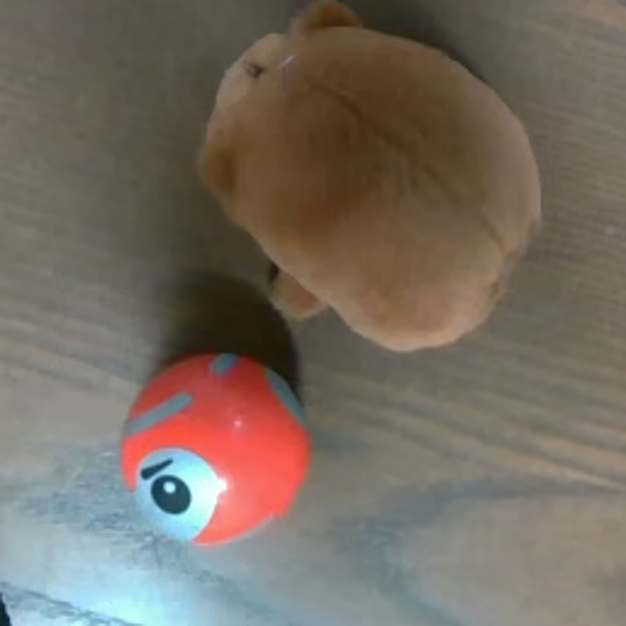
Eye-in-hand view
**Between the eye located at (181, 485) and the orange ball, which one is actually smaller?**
The eye

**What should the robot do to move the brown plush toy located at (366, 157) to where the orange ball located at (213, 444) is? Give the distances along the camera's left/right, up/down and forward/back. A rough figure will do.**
4 centimetres to the left, 8 centimetres down, 1 centimetre forward

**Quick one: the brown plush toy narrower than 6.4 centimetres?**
No

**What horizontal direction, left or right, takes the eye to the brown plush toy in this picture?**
Right

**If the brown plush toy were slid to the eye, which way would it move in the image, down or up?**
Down

